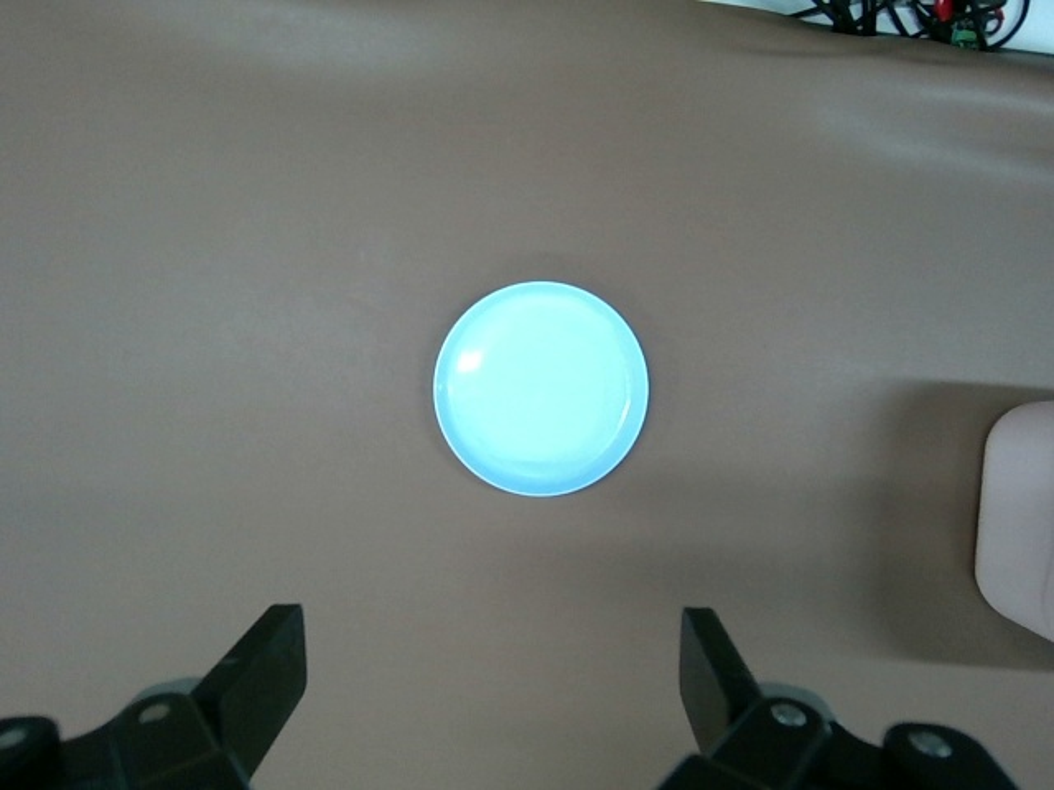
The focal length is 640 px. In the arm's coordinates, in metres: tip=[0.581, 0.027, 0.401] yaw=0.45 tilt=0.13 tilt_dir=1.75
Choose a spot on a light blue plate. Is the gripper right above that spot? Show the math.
Light blue plate: at (539, 394)
Where the gripper would land: (506, 490)
Error right in the image ≈ 0.030 m
Error up in the image ≈ 0.083 m
Image right, in the arm's axes = (cos(yaw), sin(yaw)) = (cos(0.45), sin(0.45)) = (0.900, 0.435)
Image up, in the arm's axes = (-sin(yaw), cos(yaw)) = (-0.435, 0.900)
Move = error right × image right + error up × image up = 0.030 × (0.900, 0.435) + 0.083 × (-0.435, 0.900) = (-0.009, 0.088) m
New position = tip + move = (0.581, 0.027) + (-0.009, 0.088) = (0.572, 0.115) m
Distance to move = √((-0.009)² + 0.088²) = 0.088 m
Lined up (within 0.02 m)? 0.088 ≥ 0.02, so no
